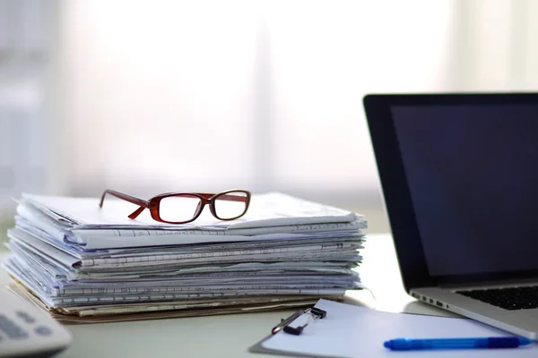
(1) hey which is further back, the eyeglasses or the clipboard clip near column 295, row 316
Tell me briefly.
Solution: The eyeglasses, by depth.
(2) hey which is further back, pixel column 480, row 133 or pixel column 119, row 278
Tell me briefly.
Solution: Pixel column 480, row 133, by depth.
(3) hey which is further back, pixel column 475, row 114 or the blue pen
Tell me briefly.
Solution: Pixel column 475, row 114, by depth.
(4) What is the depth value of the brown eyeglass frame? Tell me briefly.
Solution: Roughly 1.15 metres from the viewpoint.
